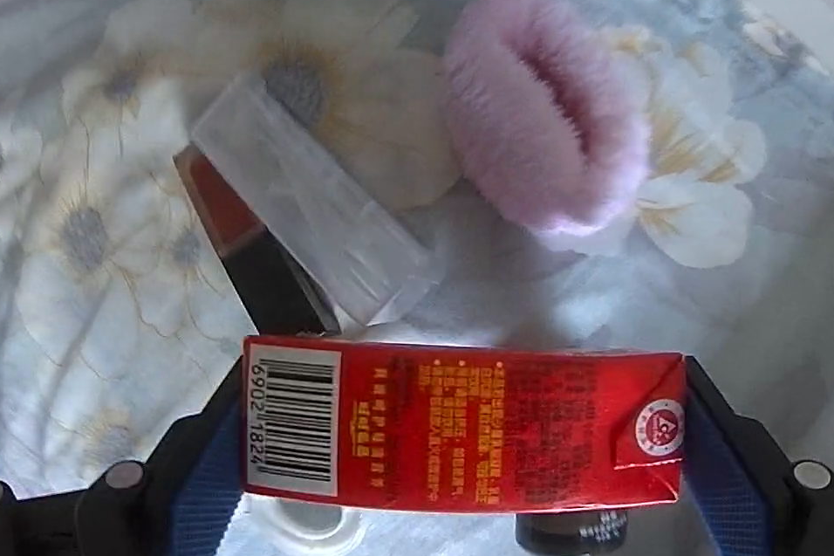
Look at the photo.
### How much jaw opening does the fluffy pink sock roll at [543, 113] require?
6.6 cm.

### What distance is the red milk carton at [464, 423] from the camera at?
8.6 cm.

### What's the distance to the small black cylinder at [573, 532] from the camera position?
11.6 cm.

